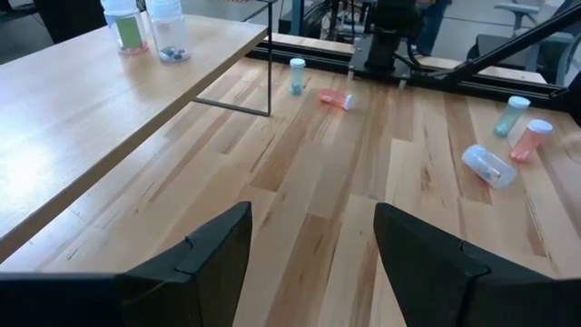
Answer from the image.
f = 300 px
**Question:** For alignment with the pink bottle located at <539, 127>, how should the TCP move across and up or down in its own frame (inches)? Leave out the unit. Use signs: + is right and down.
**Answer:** 12.8, 1.2

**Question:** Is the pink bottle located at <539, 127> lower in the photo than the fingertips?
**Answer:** no

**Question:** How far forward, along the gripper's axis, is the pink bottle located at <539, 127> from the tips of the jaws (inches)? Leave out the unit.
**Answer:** 11.6

